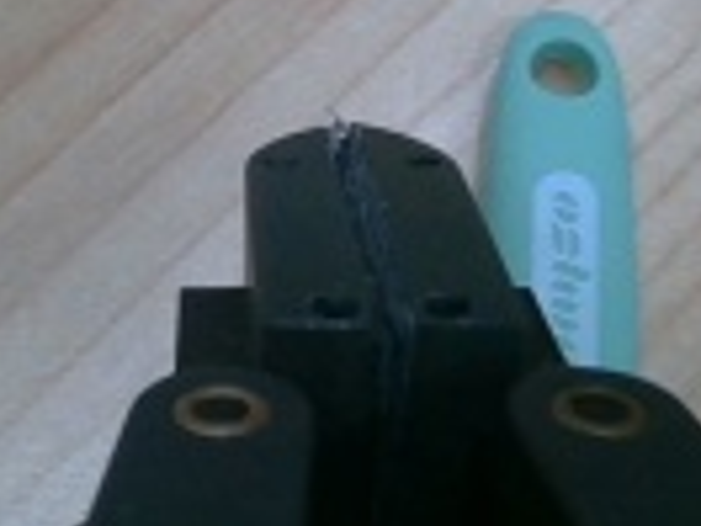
[INFO] the point at (565, 284) depth (cm): 12.9
[INFO] the teal handle at (570, 204) depth (cm): 13.4
[INFO] the point at (618, 332) depth (cm): 13.0
[INFO] the point at (677, 34) depth (cm): 14.7
[INFO] the point at (517, 140) depth (cm): 13.7
[INFO] the point at (369, 39) depth (cm): 14.4
